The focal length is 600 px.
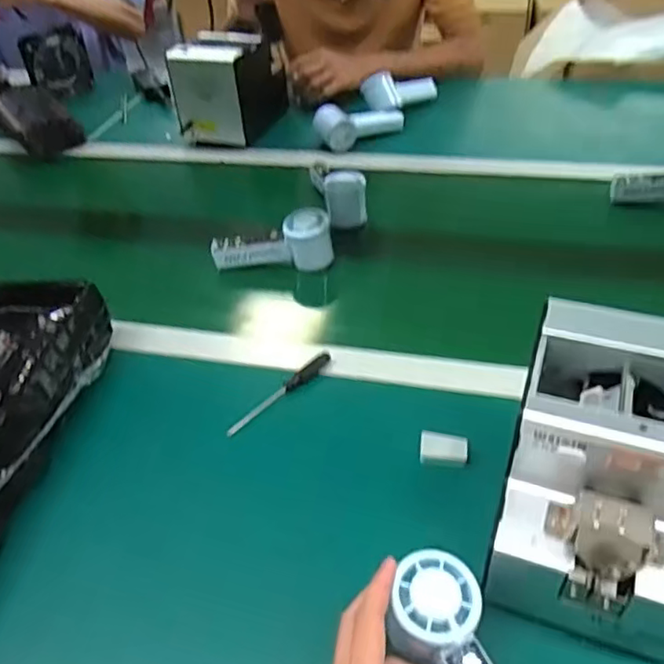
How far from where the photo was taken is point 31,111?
1354mm

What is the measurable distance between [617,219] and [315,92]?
1.929 ft

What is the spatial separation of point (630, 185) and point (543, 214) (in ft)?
0.611

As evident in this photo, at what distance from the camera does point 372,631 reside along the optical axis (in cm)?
35.3

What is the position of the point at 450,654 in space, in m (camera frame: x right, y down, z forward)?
(0.074, 0.200, 0.371)

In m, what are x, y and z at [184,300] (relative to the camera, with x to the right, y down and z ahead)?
(-0.347, -0.073, 1.402)

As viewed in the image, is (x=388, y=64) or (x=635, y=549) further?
(x=388, y=64)

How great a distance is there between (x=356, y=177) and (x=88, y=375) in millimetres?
432

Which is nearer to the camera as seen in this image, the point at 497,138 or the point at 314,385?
the point at 314,385

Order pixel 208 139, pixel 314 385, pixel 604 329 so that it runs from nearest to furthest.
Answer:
pixel 604 329, pixel 314 385, pixel 208 139

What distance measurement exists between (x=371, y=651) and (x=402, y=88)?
0.984 metres

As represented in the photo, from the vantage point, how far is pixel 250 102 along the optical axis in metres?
1.015

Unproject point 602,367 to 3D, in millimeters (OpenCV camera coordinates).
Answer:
(205, 27, 453)

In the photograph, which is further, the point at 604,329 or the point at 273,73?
the point at 273,73

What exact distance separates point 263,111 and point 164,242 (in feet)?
2.903

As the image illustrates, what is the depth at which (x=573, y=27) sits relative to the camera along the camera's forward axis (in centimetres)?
132.2

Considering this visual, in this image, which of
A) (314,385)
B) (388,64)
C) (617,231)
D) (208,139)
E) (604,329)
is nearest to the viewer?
(604,329)

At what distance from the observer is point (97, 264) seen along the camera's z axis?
182.0 centimetres

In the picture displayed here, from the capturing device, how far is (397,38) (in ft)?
4.233

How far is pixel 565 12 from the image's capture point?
55.99 inches

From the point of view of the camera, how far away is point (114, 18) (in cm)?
144.0

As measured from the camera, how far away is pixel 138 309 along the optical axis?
1.205 meters

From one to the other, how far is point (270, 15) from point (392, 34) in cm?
33.4
